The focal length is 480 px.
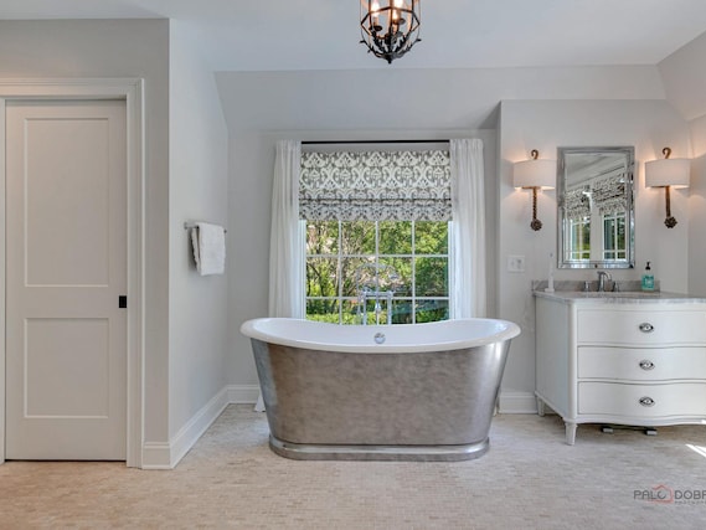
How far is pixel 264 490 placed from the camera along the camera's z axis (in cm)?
226

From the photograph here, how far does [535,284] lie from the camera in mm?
3376

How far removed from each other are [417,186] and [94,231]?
84.6 inches

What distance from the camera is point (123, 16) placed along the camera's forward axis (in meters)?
2.51

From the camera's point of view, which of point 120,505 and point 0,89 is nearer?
point 120,505

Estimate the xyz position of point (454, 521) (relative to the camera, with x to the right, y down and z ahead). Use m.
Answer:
(0.42, 1.07, 1.99)

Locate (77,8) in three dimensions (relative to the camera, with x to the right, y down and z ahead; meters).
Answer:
(-1.39, -1.30, 2.42)

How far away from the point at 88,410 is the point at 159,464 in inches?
19.2

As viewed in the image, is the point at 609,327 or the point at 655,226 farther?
the point at 655,226

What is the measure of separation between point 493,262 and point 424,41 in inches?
63.5

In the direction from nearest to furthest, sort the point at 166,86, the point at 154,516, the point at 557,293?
the point at 154,516 → the point at 166,86 → the point at 557,293

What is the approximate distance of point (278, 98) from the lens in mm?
3408

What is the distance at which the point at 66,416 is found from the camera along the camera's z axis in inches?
101

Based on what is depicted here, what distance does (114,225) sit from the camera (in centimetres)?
255

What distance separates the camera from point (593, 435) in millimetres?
2926

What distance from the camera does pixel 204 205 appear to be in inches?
122

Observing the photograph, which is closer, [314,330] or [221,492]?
[221,492]

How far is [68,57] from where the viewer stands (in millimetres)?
2535

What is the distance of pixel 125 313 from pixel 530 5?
2651 mm

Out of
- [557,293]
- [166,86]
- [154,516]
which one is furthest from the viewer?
[557,293]

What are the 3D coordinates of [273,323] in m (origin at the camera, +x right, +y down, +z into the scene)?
(-0.53, 0.39, 3.19)

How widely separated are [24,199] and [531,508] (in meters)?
2.94

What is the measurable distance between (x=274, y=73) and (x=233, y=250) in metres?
1.31
